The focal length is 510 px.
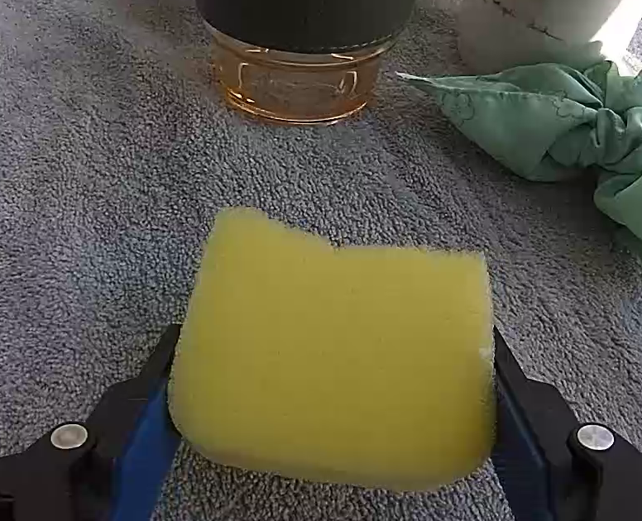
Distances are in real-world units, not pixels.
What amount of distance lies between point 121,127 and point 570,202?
0.188 metres

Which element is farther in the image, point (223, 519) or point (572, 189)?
point (572, 189)

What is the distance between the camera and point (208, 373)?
9.7cm

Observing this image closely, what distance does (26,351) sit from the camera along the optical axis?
0.137 m

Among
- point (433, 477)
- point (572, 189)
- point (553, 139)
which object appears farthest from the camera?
point (572, 189)

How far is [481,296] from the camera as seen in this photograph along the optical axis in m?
0.110

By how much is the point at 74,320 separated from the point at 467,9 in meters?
0.222

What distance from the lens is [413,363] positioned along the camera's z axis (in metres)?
0.101

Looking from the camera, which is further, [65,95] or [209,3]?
[65,95]

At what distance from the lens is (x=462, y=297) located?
0.360 ft

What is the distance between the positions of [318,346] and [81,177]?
125 millimetres

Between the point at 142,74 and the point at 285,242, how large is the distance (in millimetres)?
143

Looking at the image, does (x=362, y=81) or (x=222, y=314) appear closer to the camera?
(x=222, y=314)

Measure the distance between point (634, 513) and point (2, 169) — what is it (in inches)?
8.63

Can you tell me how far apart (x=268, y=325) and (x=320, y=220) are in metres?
0.079

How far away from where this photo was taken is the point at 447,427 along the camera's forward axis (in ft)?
0.310

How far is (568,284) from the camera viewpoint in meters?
0.171

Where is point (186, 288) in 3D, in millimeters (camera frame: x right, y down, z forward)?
(-42, 9, 156)

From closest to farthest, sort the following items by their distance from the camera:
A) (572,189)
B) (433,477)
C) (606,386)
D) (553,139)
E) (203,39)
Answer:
(433,477) → (606,386) → (553,139) → (572,189) → (203,39)

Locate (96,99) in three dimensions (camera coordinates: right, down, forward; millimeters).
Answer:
(-98, -68, 199)

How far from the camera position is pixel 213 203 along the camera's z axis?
0.175 meters

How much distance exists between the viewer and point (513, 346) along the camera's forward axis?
154 millimetres

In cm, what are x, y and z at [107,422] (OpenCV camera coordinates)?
(-3.8, 3.0, 8.3)
